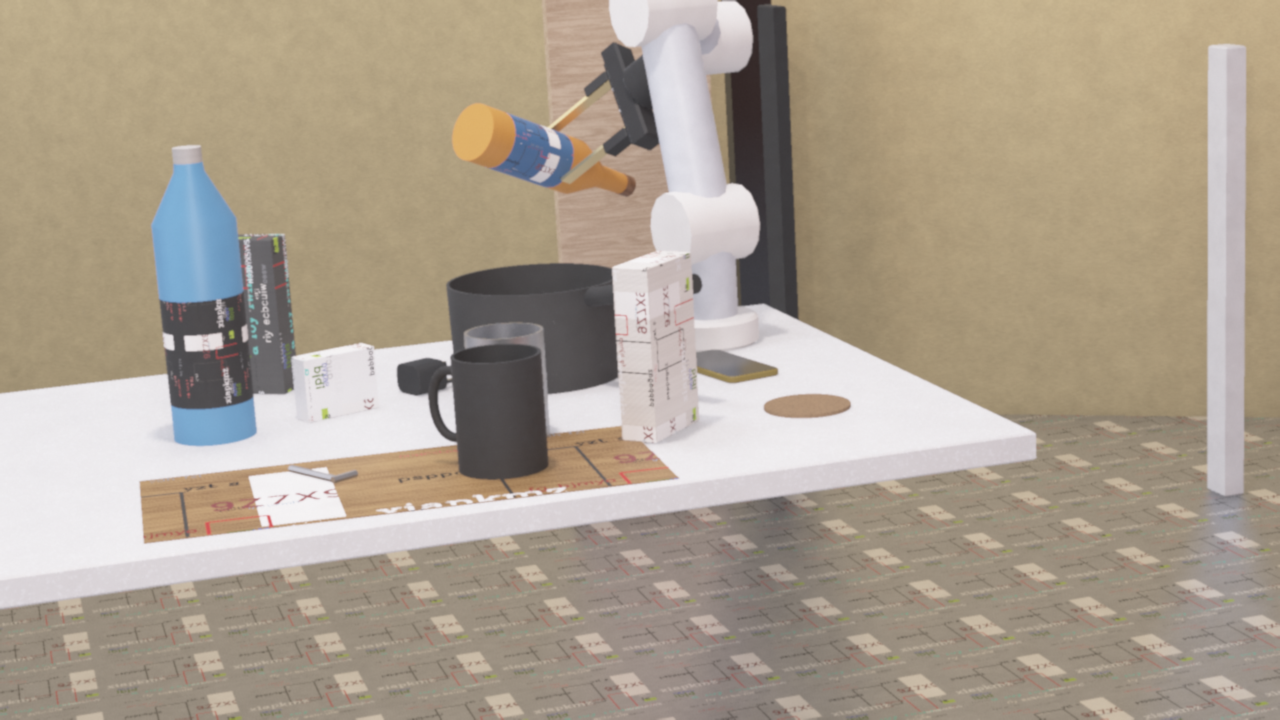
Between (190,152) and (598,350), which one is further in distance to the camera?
(598,350)

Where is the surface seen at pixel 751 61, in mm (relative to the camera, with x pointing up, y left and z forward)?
(757, -283, 5461)

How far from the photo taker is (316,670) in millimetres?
3980

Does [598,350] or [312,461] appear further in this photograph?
[598,350]

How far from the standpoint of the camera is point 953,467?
211.9 centimetres

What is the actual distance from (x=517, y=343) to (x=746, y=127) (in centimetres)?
338.5

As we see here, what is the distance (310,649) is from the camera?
4.093m

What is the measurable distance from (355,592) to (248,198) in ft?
6.114

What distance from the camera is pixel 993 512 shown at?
4706 mm

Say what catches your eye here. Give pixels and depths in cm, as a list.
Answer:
- box [335, 382]: 235.6 cm
- mug [495, 410]: 205.8 cm

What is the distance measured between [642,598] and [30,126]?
8.996 ft

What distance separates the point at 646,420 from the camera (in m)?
2.172

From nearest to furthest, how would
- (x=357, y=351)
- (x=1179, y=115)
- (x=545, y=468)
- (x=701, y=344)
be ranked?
1. (x=545, y=468)
2. (x=357, y=351)
3. (x=701, y=344)
4. (x=1179, y=115)

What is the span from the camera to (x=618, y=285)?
2.154 meters

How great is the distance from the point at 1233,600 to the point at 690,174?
196.5 cm

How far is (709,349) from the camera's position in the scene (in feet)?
8.443

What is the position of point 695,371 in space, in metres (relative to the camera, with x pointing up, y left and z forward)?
(-0.012, -0.058, 2.238)

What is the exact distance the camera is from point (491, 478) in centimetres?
207.3
